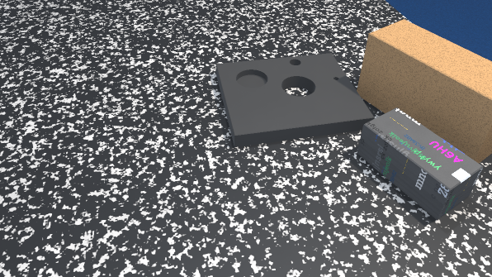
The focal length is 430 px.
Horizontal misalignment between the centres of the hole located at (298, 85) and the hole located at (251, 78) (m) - 0.045 meters
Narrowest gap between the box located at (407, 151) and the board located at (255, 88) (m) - 0.015 meters
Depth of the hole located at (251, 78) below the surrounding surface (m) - 0.006 meters
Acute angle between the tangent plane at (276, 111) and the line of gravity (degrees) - 90°
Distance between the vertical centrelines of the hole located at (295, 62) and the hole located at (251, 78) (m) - 0.054 meters
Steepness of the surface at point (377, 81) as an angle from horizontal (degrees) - 90°
